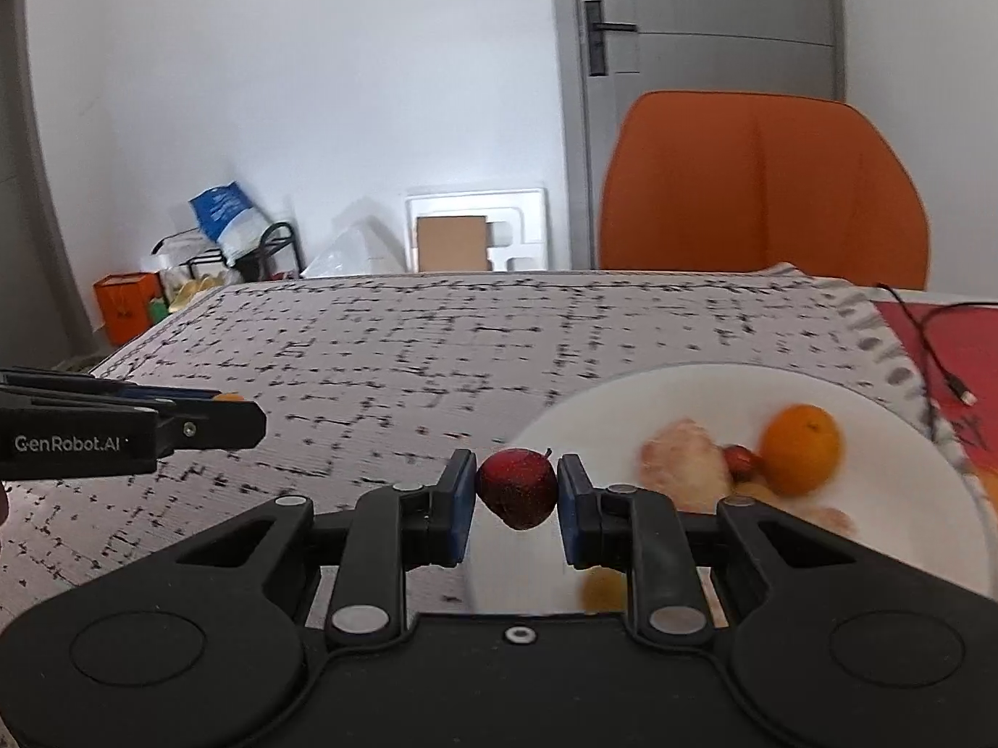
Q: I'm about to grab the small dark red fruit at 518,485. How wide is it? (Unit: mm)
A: 19 millimetres
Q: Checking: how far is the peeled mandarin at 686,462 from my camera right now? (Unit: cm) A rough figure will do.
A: 22 centimetres
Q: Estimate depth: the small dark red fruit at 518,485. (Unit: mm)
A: 124 millimetres
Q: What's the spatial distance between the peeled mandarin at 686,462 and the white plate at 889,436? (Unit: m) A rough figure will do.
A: 0.10 metres
